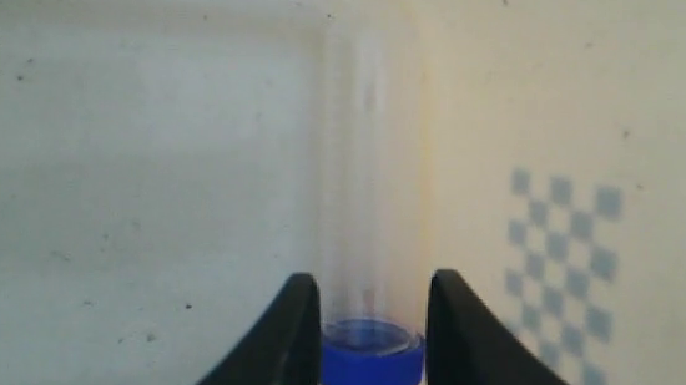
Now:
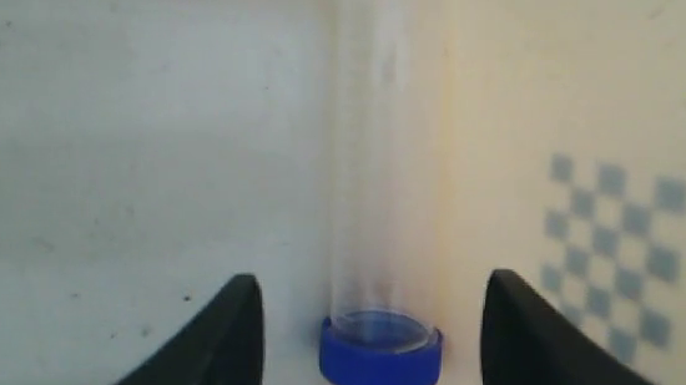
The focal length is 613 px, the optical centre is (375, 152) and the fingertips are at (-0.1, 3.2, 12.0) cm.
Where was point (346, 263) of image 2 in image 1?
[334, 275]
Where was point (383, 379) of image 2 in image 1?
[371, 380]
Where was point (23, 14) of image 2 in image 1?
[42, 51]
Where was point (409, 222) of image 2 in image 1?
[392, 235]
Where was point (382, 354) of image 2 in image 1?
[369, 357]
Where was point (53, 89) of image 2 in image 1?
[68, 117]
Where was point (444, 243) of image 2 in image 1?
[425, 254]
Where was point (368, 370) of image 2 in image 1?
[358, 373]
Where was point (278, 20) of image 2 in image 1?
[270, 54]
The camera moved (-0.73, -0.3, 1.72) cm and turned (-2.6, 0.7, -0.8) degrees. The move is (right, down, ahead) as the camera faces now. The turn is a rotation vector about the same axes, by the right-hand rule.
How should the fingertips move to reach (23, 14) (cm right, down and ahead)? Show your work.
Same point in image 1: (42, 51)
Lens distortion: small
Without the rotation = (42, 51) rotated by (2.6, -0.7, 0.8) degrees = (31, 17)
Disparity in x = 31 − 23 = 8 px, too small to triangulate
Depth ≈ 14.2 cm
Right of the camera = (x − centre x) × depth ÷ focal length = (23 − 375) × 14.2 ÷ 613 = -8.2 cm
Down from the camera = (y − centre y) × depth ÷ focal length = (14 − 152) × 14.2 ÷ 613 = -3.2 cm
Offset = (right, down, depth) − fingertips = (-8.2, -3.2, 14.2) − (-0.1, 3.2, 12.0) = (-8.1, -6.4, 2.2) cm
Between the fingers? no
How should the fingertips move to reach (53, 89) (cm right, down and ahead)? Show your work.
Same point in image 1: (68, 117)
Lens distortion: small
Without the rotation = (68, 117) rotated by (2.6, -0.7, 0.8) degrees = (58, 84)
Disparity in x = 58 − 53 = 5 px, too small to triangulate
Depth ≈ 14.7 cm
Right of the camera = (x − centre x) × depth ÷ focal length = (53 − 375) × 14.7 ÷ 613 = -7.7 cm
Down from the camera = (y − centre y) × depth ÷ focal length = (89 − 152) × 14.7 ÷ 613 = -1.5 cm
Offset = (right, down, depth) − fingertips = (-7.7, -1.5, 14.7) − (-0.1, 3.2, 12.0) = (-7.6, -4.7, 2.7) cm
Between the fingers? no
